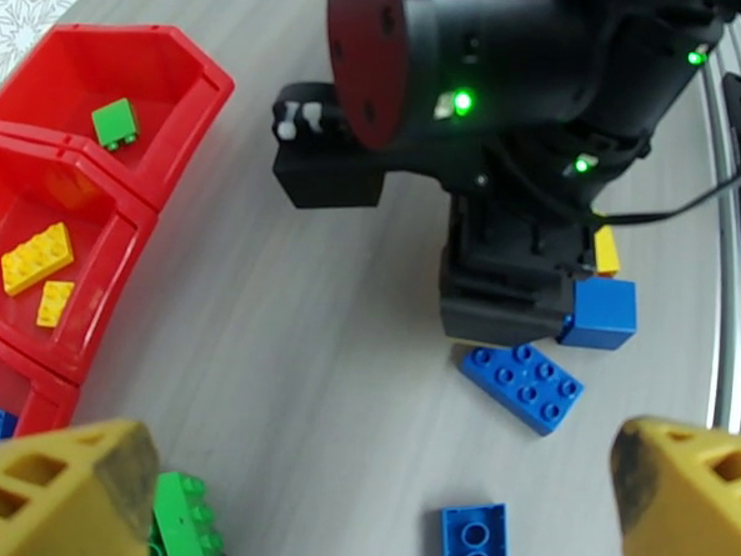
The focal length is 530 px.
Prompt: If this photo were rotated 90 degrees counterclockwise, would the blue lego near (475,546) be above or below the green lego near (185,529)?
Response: Above.

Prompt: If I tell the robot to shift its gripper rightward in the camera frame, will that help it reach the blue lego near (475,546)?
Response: Yes.

